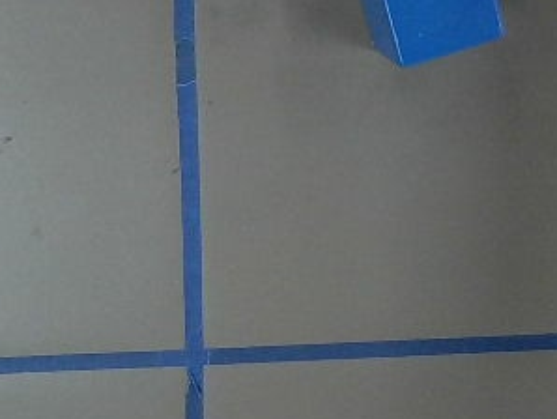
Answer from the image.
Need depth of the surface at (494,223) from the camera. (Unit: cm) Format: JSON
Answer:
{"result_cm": 48.6}
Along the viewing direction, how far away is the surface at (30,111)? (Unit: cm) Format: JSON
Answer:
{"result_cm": 43.3}
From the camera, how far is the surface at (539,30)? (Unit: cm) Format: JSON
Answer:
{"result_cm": 45.3}
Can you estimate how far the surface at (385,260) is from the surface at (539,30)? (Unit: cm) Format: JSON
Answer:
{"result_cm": 14.5}
